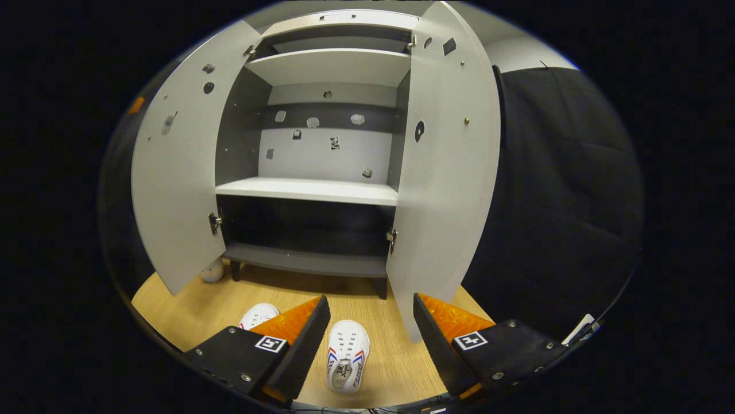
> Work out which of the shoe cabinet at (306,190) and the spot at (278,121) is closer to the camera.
the shoe cabinet at (306,190)
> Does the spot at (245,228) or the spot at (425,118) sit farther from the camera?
the spot at (245,228)
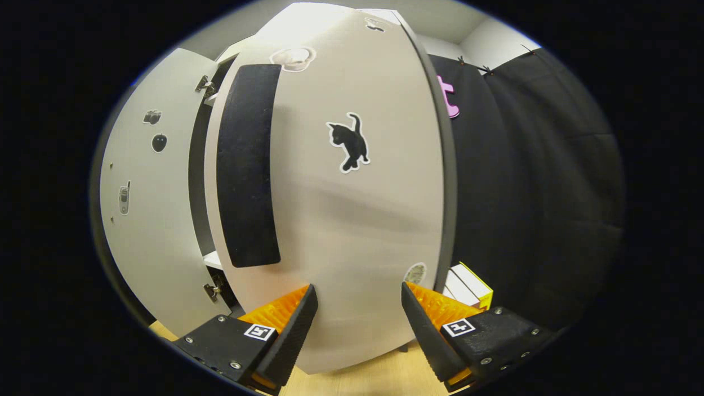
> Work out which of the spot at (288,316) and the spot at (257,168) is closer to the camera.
the spot at (288,316)
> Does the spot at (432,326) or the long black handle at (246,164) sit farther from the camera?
the long black handle at (246,164)
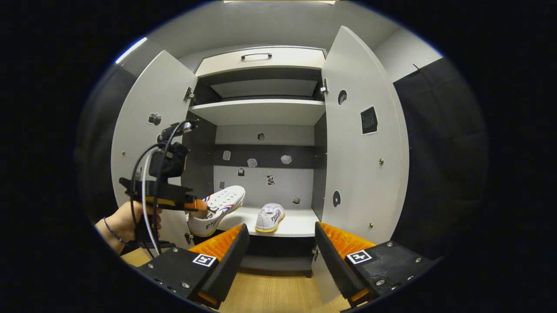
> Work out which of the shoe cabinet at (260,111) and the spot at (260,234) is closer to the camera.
the spot at (260,234)
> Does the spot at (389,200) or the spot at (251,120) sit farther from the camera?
the spot at (251,120)
